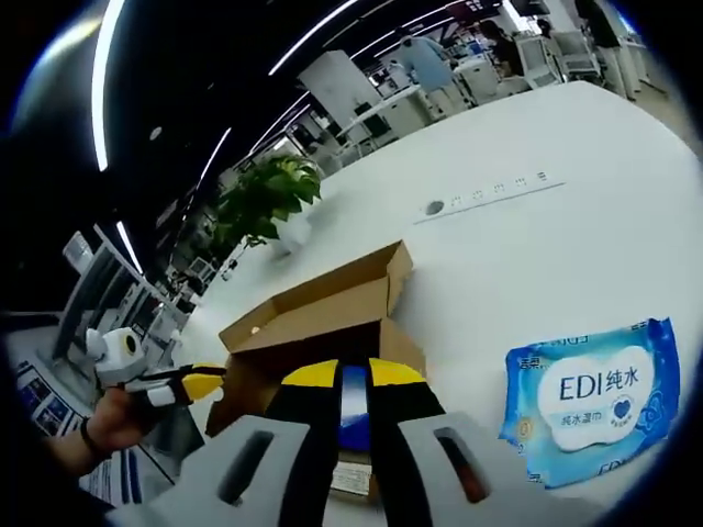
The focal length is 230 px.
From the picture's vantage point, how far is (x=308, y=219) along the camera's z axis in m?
0.849

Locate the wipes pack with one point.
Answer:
(588, 401)

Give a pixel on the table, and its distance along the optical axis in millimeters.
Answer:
[516,253], 232 millimeters

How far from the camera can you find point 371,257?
34.2 centimetres

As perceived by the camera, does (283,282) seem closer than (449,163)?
No

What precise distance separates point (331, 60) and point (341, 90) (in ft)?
2.703

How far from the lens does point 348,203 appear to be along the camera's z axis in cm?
68.4

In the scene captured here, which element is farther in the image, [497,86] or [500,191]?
[497,86]

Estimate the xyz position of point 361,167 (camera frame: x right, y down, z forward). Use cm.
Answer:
(3.8, -37.0, 88.1)

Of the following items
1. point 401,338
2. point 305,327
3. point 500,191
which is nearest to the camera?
point 401,338

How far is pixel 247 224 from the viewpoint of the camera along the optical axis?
57.8cm

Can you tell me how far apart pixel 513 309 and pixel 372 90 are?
18.344 feet

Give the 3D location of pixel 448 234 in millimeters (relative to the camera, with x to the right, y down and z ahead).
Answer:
(149, -39, 336)

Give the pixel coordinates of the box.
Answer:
(319,329)

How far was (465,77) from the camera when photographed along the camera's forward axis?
1738mm

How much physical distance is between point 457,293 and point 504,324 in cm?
7.6

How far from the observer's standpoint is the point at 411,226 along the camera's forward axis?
410 mm

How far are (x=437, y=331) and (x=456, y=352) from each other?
0.038m

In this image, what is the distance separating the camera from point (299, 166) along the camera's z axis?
0.626 m

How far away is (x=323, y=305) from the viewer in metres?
0.349
